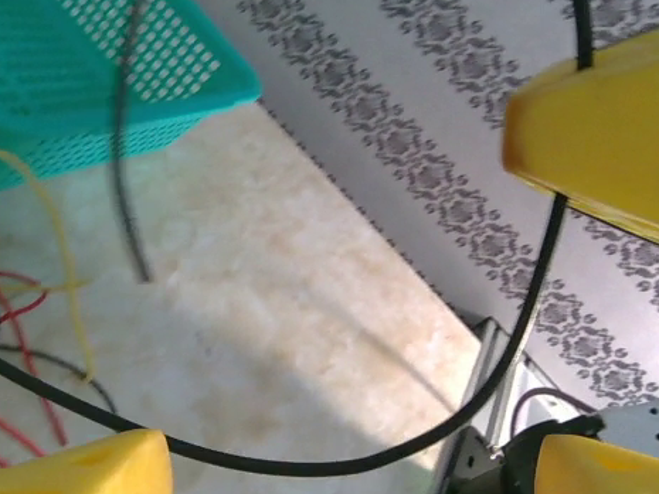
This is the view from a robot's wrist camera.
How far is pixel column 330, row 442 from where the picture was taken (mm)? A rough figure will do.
439 millimeters
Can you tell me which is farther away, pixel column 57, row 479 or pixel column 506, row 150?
pixel column 506, row 150
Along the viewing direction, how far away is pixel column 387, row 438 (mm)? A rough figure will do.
481 millimeters
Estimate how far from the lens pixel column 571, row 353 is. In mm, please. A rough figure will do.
711 millimeters
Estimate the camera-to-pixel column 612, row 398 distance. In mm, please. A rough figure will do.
709 millimeters
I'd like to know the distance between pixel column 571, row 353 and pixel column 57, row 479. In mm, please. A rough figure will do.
735 millimeters
